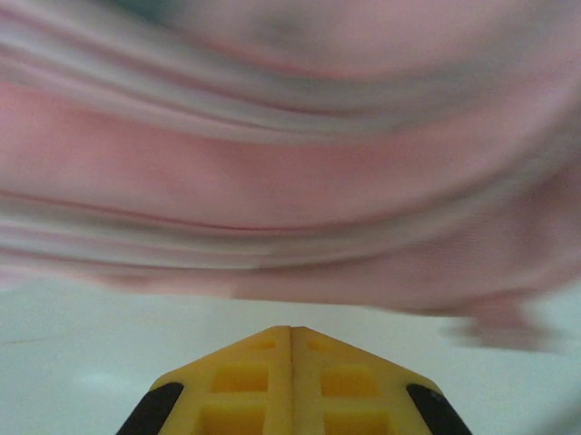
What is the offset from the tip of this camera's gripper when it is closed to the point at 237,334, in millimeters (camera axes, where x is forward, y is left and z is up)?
(38, 20, -10)

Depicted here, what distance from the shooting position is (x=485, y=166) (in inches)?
4.79

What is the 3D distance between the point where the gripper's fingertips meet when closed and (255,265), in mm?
39

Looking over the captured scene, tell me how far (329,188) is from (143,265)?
0.070 meters

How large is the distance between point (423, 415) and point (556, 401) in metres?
0.120

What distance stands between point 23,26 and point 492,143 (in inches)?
6.02

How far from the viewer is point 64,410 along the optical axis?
13.3 centimetres

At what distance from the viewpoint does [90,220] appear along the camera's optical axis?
4.64 inches

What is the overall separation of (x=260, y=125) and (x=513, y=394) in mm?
137

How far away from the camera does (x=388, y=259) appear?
0.128m

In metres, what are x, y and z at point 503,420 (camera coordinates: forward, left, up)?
(0.136, -0.082, -0.078)

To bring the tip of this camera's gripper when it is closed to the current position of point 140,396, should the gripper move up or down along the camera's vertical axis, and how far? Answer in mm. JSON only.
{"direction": "down", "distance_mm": 34}

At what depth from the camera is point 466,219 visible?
0.413 feet

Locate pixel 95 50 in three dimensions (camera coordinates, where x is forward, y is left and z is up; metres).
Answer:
(0.108, 0.059, 0.051)

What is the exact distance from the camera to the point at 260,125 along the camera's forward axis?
0.114 meters

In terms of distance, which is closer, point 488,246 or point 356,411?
point 356,411

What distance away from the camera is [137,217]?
0.119m

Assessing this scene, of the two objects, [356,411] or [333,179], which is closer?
[356,411]

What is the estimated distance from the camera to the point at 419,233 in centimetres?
12.6

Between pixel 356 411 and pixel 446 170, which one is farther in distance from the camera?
pixel 446 170

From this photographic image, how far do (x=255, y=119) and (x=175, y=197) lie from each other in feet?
0.121

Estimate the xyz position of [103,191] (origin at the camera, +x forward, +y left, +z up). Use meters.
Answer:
(0.117, 0.061, 0.009)

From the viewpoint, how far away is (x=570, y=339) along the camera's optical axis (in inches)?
5.23

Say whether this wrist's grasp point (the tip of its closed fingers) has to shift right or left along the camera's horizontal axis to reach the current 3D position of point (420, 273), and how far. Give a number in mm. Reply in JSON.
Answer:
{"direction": "right", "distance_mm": 46}

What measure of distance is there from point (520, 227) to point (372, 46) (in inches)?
3.26
